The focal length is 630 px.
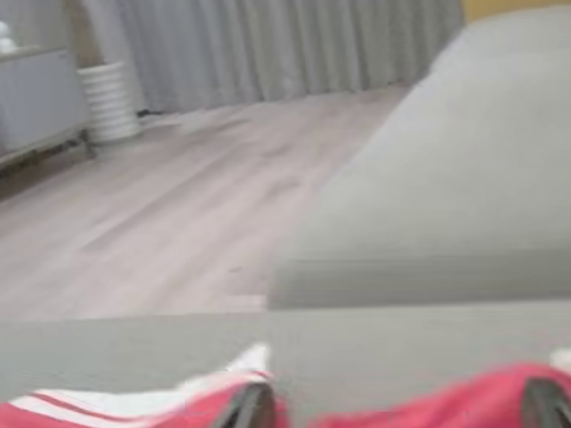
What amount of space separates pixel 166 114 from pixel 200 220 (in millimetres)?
2391

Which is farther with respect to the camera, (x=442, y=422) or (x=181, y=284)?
(x=181, y=284)

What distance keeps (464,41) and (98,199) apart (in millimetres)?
1380

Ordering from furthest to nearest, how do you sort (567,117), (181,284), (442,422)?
1. (181,284)
2. (567,117)
3. (442,422)

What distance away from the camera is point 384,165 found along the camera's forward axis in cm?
76.8

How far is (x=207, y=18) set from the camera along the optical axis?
3982 mm

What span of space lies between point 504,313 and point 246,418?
281 mm

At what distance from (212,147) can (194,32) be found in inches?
51.75

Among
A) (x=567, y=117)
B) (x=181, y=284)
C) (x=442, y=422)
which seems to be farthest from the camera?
(x=181, y=284)

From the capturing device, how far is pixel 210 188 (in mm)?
2322

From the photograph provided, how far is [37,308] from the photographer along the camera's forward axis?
5.100 ft

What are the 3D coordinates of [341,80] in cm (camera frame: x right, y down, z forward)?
(33.6, -75.1, 383.1)

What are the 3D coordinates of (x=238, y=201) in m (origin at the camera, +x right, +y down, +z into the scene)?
(-0.141, -0.030, 2.069)

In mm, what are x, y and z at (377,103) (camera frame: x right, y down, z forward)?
(473, -545, 3285)

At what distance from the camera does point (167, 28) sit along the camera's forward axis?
4082 mm

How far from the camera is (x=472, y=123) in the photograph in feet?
2.807

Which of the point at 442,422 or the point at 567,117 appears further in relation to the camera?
the point at 567,117

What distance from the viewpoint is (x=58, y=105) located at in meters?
3.068

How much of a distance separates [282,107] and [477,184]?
307.8cm

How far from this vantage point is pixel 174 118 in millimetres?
3949

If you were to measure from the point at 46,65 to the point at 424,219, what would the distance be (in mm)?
2733

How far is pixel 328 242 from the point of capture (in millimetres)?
625
